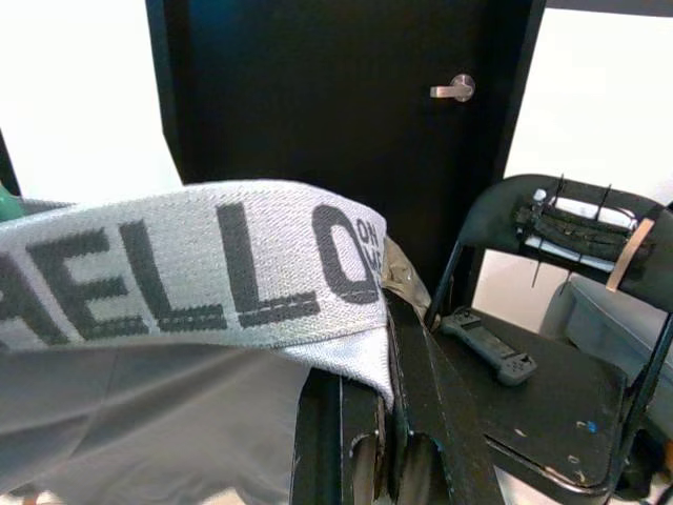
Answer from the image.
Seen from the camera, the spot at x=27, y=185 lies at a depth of 962 mm.
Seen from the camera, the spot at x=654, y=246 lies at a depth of 773 mm.
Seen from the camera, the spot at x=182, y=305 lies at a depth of 69 mm.
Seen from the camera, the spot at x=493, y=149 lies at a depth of 1081 mm.
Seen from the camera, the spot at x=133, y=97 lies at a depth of 916 mm.
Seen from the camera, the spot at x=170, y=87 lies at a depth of 918 mm.
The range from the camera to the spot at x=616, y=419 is 775 mm.
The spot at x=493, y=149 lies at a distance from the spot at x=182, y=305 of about 1127 mm.
